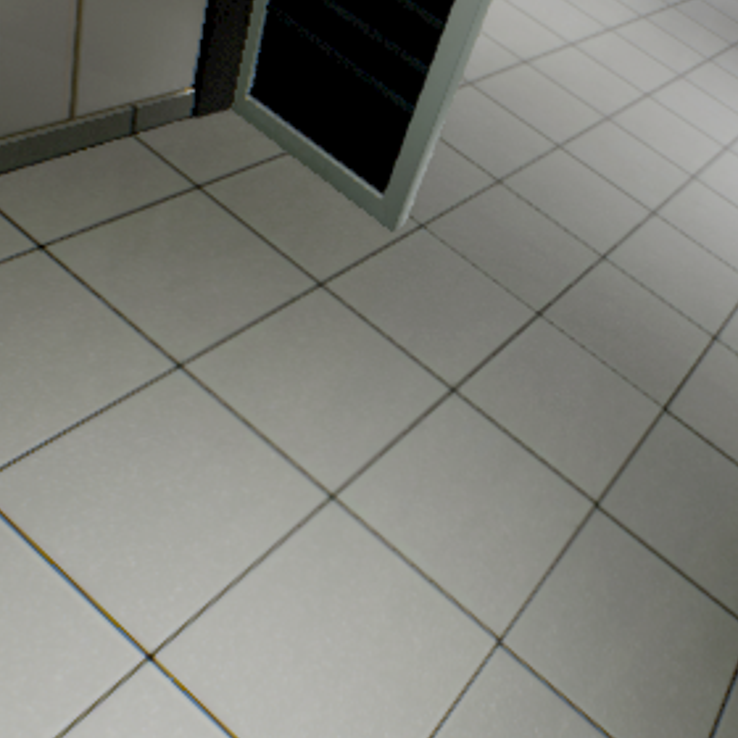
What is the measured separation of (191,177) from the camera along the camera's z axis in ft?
8.78

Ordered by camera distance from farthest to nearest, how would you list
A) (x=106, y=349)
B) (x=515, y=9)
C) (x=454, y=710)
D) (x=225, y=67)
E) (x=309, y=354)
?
(x=515, y=9)
(x=225, y=67)
(x=309, y=354)
(x=106, y=349)
(x=454, y=710)

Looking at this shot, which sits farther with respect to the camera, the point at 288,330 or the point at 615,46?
the point at 615,46

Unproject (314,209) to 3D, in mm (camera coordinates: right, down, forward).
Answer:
(-156, -518, 2732)

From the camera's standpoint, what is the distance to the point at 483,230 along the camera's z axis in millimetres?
2902

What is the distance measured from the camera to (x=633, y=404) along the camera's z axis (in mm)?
2520

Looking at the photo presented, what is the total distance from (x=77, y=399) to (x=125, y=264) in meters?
0.45

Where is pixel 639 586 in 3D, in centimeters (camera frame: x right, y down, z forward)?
(68, 54, 209)

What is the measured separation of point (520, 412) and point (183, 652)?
1.06m

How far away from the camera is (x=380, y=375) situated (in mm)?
2341

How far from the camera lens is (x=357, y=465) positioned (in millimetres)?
2134

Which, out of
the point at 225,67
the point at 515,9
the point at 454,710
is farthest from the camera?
the point at 515,9

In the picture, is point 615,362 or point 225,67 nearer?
point 615,362

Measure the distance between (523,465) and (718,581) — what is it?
0.60m

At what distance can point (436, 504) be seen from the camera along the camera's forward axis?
2113 millimetres

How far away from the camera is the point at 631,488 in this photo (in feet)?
7.54

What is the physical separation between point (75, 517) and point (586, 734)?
114cm

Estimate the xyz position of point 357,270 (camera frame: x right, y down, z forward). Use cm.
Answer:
(-2, -31, 260)

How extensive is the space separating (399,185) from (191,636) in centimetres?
145

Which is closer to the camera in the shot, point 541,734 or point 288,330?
point 541,734

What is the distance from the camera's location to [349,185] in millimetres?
2786

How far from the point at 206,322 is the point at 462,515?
826mm

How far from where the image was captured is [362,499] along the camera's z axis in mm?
2075
